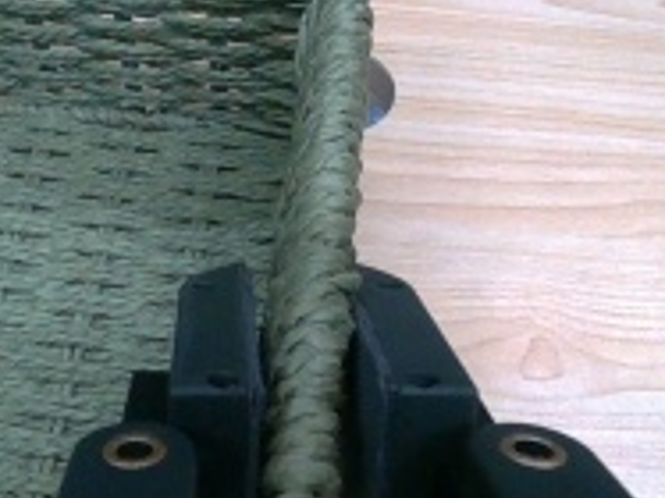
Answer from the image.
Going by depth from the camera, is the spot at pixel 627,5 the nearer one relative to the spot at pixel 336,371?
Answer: no
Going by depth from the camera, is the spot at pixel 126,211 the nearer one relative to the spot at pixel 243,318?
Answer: no
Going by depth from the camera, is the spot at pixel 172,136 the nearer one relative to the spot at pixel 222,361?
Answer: no
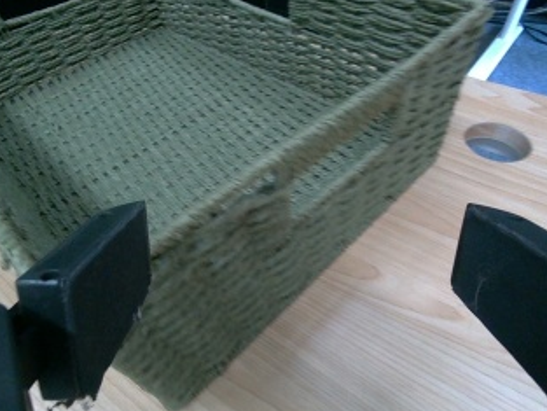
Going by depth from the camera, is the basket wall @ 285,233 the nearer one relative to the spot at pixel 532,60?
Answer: yes
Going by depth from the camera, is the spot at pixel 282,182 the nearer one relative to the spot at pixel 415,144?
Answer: yes
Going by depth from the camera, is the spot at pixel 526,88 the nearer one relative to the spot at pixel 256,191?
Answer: no
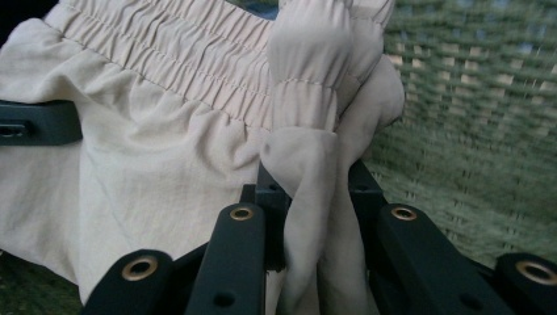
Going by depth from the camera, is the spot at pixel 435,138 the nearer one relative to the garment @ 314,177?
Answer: no
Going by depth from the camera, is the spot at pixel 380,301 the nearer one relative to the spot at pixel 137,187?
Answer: yes
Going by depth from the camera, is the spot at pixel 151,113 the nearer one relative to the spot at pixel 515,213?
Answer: yes
